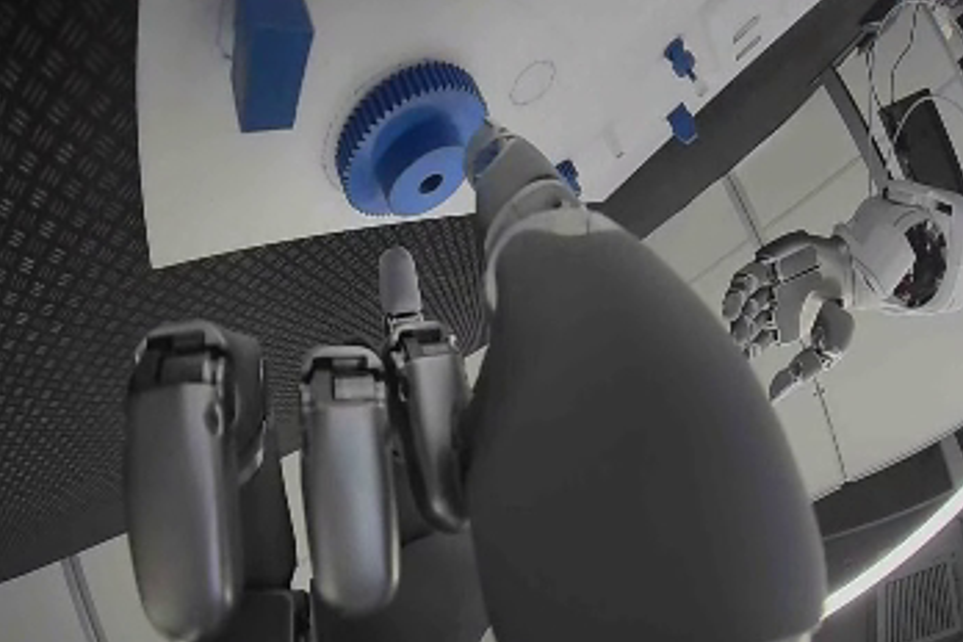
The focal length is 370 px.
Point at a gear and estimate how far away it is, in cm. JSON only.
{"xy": [413, 139], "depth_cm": 11.7}
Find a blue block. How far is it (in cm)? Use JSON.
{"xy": [269, 45], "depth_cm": 5.3}
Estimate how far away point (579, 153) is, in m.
0.252
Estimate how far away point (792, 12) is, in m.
0.216
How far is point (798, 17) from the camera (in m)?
0.232
